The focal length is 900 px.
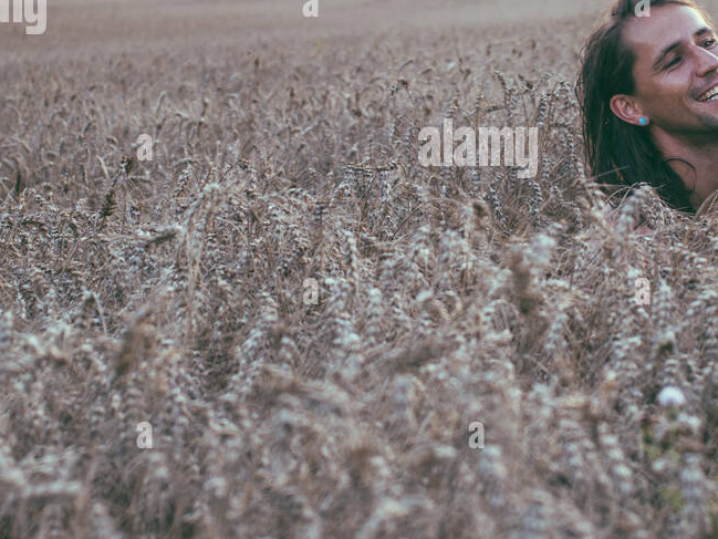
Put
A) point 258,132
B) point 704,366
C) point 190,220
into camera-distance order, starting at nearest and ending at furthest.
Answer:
point 704,366
point 190,220
point 258,132

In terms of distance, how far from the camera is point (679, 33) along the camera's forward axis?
120 inches

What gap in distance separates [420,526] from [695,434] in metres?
0.50

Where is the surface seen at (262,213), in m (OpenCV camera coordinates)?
(-0.30, -0.18, 2.95)

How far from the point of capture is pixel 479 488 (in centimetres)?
152

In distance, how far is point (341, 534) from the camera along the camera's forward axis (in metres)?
1.57

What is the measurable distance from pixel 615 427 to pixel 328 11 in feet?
67.2

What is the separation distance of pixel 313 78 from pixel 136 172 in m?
2.97

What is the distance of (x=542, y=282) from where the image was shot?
2220mm

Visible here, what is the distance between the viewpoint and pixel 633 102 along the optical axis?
10.2 ft

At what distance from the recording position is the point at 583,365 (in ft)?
7.03

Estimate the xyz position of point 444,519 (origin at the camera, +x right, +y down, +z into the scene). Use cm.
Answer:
(15, 42, 156)

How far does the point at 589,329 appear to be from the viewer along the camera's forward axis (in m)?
2.20

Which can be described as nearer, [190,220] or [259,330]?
[259,330]

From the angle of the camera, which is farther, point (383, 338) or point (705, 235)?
point (705, 235)

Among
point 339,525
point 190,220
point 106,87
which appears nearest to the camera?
point 339,525

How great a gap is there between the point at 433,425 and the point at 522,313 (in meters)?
0.53

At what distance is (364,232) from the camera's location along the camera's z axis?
8.87 ft

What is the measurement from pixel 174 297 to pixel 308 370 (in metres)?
0.50

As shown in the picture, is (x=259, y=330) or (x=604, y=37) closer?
(x=259, y=330)

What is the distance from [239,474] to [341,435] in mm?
194

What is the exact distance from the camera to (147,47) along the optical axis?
11042 mm

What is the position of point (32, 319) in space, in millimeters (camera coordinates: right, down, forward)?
(-946, 139, 2820)
